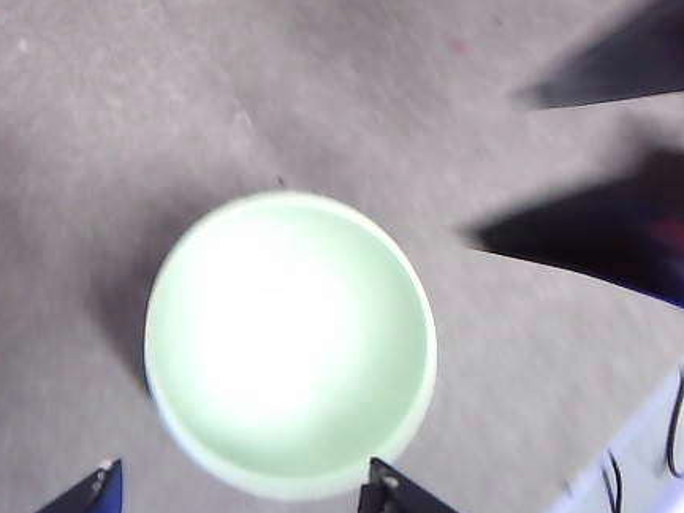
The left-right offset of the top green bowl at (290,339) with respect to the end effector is 3 centimetres right.
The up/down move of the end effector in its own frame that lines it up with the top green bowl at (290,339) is 7 centimetres down.
